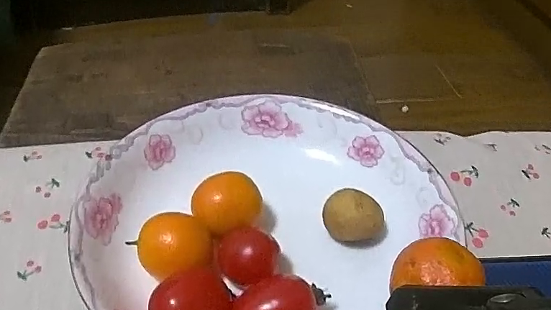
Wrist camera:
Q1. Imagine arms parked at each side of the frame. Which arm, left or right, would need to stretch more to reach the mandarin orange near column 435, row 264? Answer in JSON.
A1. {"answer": "left"}

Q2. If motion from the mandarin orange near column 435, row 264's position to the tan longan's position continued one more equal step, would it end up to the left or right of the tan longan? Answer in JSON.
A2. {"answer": "left"}

